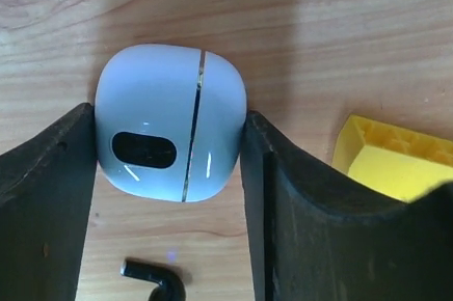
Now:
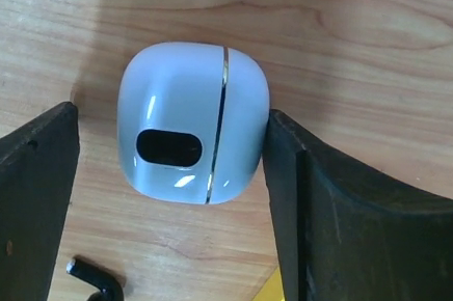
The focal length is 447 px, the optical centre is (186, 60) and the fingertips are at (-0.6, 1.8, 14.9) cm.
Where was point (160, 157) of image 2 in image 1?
[137, 159]
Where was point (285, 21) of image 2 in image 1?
out of view
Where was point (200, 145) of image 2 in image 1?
[173, 148]
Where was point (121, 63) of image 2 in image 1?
[80, 81]
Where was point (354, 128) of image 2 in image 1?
[329, 69]
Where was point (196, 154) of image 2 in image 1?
[171, 156]
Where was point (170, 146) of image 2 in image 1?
[145, 149]
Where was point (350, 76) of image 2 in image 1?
[300, 19]
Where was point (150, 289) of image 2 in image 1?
[203, 272]
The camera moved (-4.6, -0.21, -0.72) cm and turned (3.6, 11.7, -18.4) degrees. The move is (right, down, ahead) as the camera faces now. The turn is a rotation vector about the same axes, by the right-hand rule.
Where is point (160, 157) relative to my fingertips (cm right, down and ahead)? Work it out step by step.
Same point in image 1: (137, 159)
Lens distortion: small
With the camera's turn undone = (137, 159) rotated by (-3.6, -11.7, 18.4) degrees = (5, 157)
Disparity in x = 5 - 160 = -155 px
Pixels from centre = 5 - 186 = -181 px
Depth = (focal length * move right - pixels from centre * move ahead) / disparity = (447 * (-4.6) - (-181) * (-0.72)) / (-155) = (-2056.2 - 130.32) / (-155) = -2186.52 / (-155) = 14.1 cm
Right of the camera = (x - centre x) * depth / focal length = (160 - 186) * 14.1 / 447 = -0.8 cm
Down from the camera = (y - centre y) * depth / focal length = (157 - 60) * 14.1 / 447 = 3.1 cm
From the fingertips = (right, down, depth) - fingertips = (-0.8, 3.1, 14.1) - (-0.6, 1.8, 14.9) = (-0.2, 1.3, -0.8) cm
Between the fingers? yes
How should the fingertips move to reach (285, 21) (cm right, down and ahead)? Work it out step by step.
Same point in image 1: out of view, so can't triangulate
Estimated depth ~ 13.5 cm
Right of the camera = (x - centre x) * depth / focal length = (285 - 186) * 13.5 / 447 = 3.0 cm
Down from the camera = (y - centre y) * depth / focal length = (21 - 60) * 13.5 / 447 = -1.2 cm
From the fingertips = (right, down, depth) - fingertips = (3.0, -1.2, 13.5) - (-0.6, 1.8, 14.9) = (3.6, -3.0, -1.4) cm
Between the fingers? no
